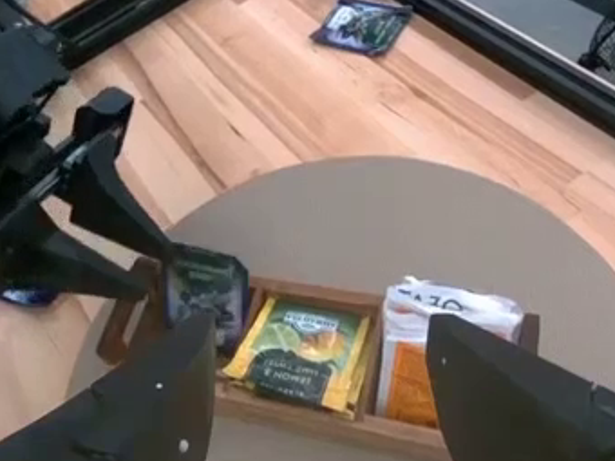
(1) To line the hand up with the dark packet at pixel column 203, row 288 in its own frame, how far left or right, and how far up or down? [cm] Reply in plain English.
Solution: To center the dark packet at pixel column 203, row 288 on the tool axis, the gripper moves 5.2 cm to the left and 9.3 cm down.
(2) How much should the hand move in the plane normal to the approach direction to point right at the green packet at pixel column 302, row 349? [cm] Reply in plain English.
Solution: Aligning the claw with the green packet at pixel column 302, row 349 in the gripper's own frame takes 0.5 cm to the right and 11.6 cm down.
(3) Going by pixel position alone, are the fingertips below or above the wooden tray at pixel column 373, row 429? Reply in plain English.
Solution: In the image, the fingertips are above the wooden tray at pixel column 373, row 429.
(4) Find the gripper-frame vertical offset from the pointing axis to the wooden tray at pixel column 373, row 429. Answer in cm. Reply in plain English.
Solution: For the arm to point straight at the wooden tray at pixel column 373, row 429, its up/down shift in the end effector's frame is 14.2 cm down.
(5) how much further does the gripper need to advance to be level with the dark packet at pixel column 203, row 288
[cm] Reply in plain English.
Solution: 21.7 cm from the fingertips.
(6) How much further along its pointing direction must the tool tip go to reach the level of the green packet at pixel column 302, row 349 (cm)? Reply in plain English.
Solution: 18.6 cm ahead.
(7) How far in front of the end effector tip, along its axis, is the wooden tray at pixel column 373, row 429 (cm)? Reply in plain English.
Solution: Still 15.2 cm.
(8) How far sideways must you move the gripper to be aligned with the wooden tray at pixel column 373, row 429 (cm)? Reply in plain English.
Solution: Roughly 4.0 cm to the right for the wooden tray at pixel column 373, row 429.
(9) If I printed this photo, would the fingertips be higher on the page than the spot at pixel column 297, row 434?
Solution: Yes.
